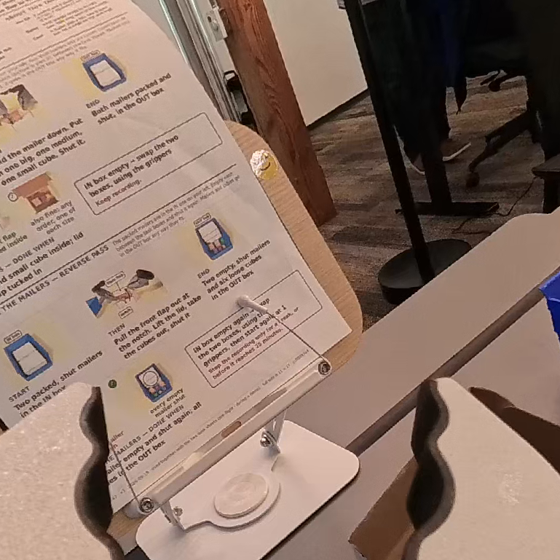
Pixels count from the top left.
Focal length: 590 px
How far does pixel (x=551, y=30) lie from the point of view of this shot in inches? Answer: In this image, the depth of pixel (x=551, y=30) is roughly 56.8 in.
How far into the scene is pixel (x=54, y=185), counting from the camera in inches? Answer: Along the camera's viewing axis, pixel (x=54, y=185) is 18.4 in out.
I need the depth offset of pixel (x=452, y=234) relative to pixel (x=483, y=263), please. Give it in inches. Answer: Pixel (x=452, y=234) is farther from the camera than pixel (x=483, y=263) by 72.1 in.
How far is pixel (x=89, y=331) from me, looking through this camera in inches? Answer: Pixel (x=89, y=331) lies at roughly 17.7 in from the camera.
